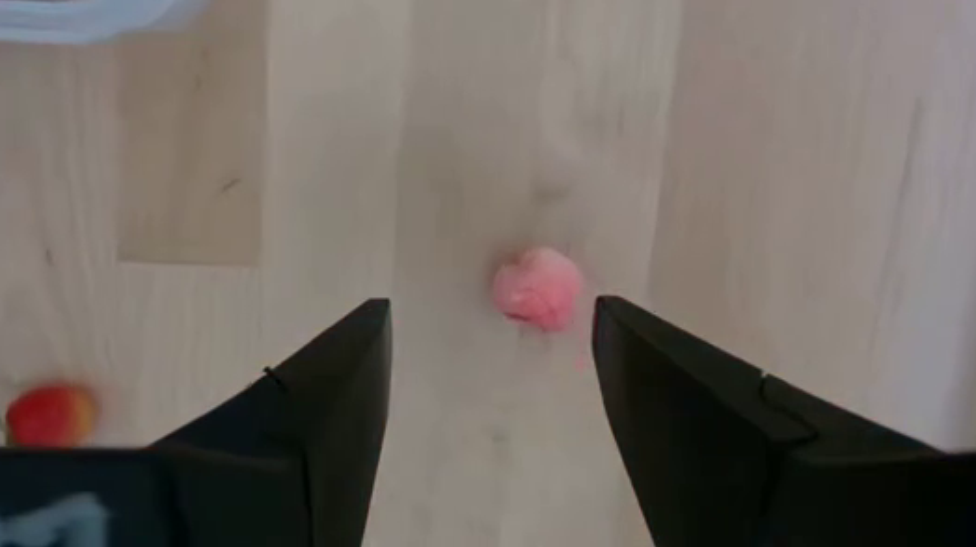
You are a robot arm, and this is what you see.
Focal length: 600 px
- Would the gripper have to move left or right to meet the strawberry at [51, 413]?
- Left.
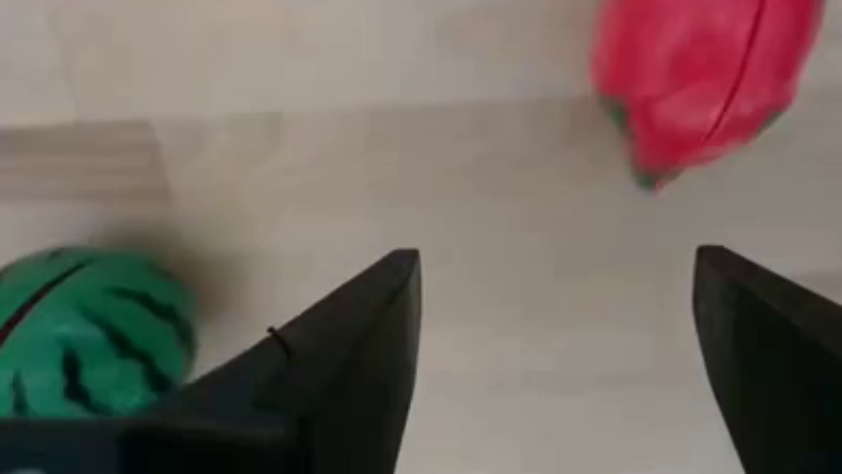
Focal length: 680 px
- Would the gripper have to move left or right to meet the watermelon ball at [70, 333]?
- Left.
